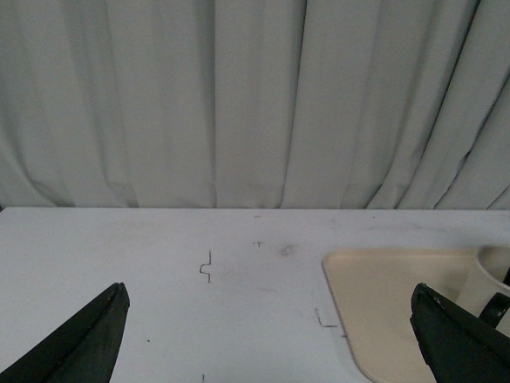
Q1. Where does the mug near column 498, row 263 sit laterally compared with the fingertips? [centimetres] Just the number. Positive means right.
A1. 31

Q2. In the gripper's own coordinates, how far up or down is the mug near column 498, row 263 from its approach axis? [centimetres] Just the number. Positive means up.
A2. -19

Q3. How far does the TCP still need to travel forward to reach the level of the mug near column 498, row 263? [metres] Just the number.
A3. 0.24

